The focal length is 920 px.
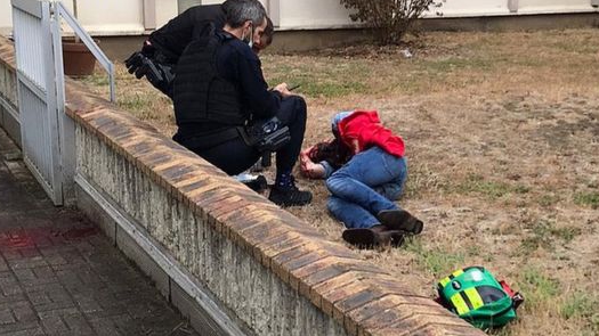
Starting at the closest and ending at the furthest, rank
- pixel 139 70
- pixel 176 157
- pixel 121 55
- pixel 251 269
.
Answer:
pixel 251 269
pixel 176 157
pixel 139 70
pixel 121 55

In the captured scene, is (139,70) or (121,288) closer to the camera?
(121,288)

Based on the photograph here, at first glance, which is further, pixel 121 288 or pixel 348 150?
pixel 348 150

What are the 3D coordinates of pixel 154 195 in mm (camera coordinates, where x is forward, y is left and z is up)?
(4497, 696, -131)

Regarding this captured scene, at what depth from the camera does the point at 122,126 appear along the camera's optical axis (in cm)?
515

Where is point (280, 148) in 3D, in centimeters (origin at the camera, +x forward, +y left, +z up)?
(550, 11, 12)

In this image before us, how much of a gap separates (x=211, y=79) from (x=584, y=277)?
7.42ft

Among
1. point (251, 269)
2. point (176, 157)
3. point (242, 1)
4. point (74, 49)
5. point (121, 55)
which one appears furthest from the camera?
point (121, 55)

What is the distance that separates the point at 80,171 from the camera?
19.2 ft

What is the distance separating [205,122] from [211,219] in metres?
1.54

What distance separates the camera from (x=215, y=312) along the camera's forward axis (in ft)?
12.9

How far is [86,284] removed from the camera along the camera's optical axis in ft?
15.6

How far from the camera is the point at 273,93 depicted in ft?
18.1

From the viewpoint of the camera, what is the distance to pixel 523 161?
642cm

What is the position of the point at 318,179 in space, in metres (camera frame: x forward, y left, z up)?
(6.12, -0.13, -0.08)

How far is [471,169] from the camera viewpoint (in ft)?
20.4

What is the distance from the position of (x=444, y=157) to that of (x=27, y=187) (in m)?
2.91

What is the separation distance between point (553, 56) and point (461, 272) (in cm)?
821

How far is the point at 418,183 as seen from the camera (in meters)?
5.89

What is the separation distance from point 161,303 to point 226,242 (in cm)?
94

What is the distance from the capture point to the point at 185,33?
630 cm

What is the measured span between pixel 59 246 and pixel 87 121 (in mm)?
742

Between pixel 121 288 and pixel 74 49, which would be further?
pixel 74 49
